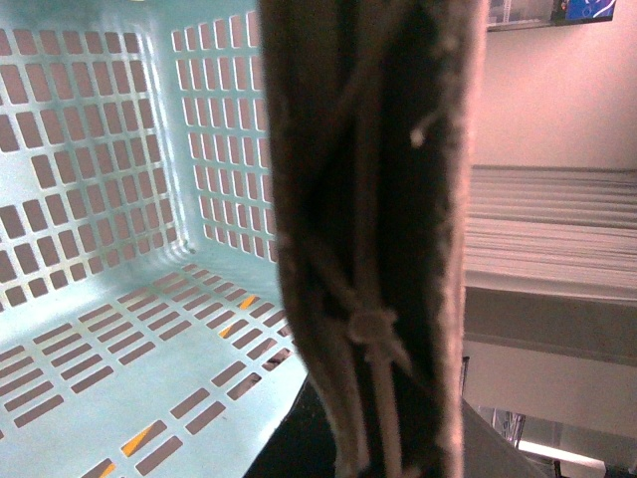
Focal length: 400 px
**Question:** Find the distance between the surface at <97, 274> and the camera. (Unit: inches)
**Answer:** 12.2 in.

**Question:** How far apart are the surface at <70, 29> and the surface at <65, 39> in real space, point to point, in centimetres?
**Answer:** 0.7 cm.

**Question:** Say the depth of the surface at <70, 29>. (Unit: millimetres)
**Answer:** 253 mm.

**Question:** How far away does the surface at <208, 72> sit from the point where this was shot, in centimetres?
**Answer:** 28.7 cm.

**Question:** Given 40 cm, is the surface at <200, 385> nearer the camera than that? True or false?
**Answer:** True.

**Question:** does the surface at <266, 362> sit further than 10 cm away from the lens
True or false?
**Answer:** True.

